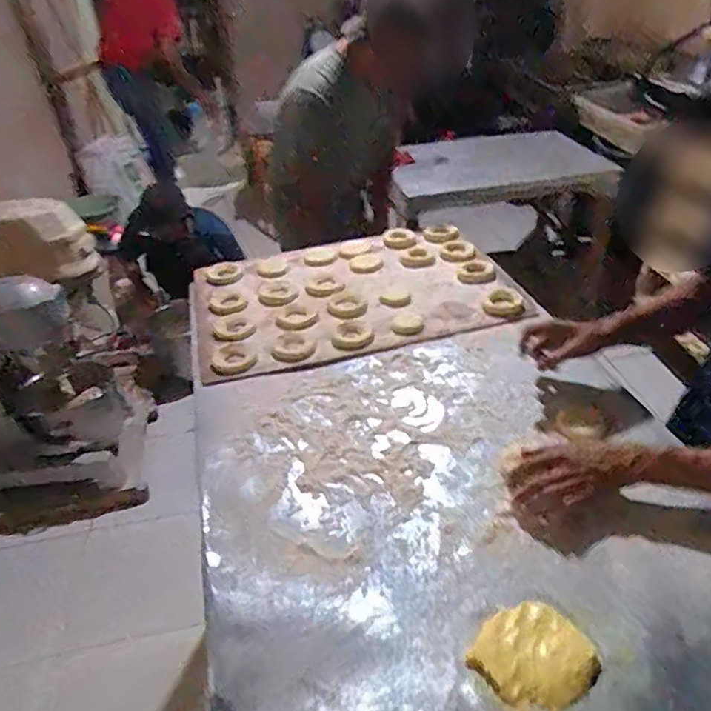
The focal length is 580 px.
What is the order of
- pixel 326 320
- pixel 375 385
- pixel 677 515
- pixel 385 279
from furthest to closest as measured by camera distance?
1. pixel 385 279
2. pixel 326 320
3. pixel 375 385
4. pixel 677 515

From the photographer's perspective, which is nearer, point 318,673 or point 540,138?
point 318,673

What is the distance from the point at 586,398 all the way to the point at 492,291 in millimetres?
341

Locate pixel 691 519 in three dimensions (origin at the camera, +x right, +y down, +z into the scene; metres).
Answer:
(0.389, 0.190, 0.644)

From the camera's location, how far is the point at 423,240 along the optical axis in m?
1.28

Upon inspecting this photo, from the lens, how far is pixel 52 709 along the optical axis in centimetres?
157.3

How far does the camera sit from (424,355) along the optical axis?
3.192 ft

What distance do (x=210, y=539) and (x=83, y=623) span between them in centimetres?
139.0

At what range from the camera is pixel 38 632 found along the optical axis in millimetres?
1718

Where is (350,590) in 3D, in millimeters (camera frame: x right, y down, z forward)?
(-5, 258, 632)

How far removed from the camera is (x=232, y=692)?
0.56 meters

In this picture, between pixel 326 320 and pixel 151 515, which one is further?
pixel 151 515

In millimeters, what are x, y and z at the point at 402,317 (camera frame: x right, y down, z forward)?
(88, -71, 1059)

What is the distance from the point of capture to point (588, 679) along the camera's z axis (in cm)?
52.3

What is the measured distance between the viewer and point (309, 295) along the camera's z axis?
1.14m

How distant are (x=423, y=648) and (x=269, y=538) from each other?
0.23 meters

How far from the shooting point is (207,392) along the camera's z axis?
37.23 inches

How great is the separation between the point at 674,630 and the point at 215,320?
0.87 meters

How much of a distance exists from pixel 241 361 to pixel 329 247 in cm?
43.1

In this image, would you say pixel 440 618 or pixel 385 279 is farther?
pixel 385 279

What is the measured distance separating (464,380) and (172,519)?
148.8 centimetres

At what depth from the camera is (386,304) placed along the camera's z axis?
3.634 feet

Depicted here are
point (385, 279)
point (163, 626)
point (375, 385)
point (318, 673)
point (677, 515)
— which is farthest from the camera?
point (163, 626)
